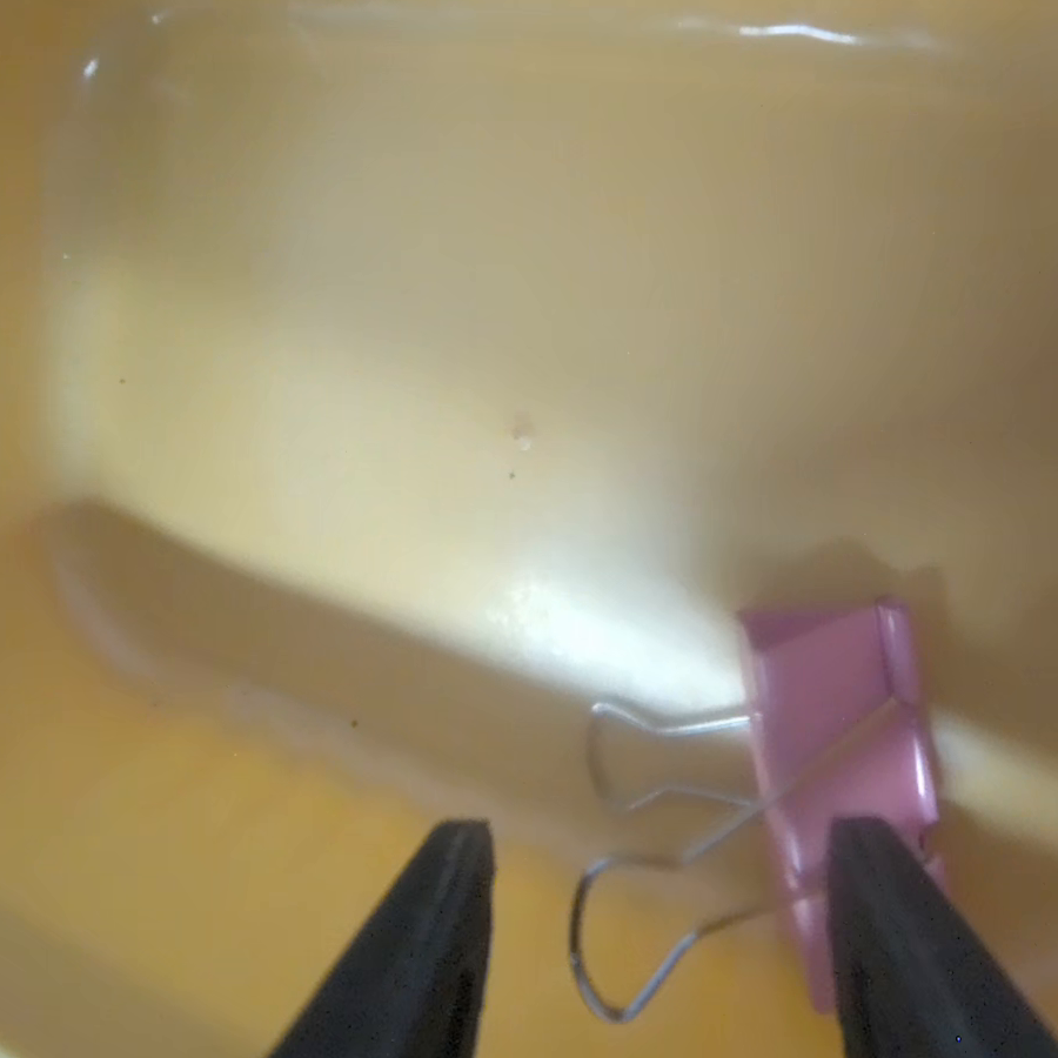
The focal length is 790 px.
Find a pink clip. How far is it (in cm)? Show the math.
Position in the image: (828, 664)
Opposite edges: (766, 815), (936, 786)
Apparent span = √((936 − 766)² + (815 − 786)²) = 172 px
Physical span ≈ 2.6 cm
Distance from the camera = focal length × physical span / apparent span = 790 × 2.6 / 172 = 11.9 cm
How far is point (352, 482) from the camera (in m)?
0.16
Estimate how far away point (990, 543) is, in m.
0.12
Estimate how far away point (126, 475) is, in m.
0.17
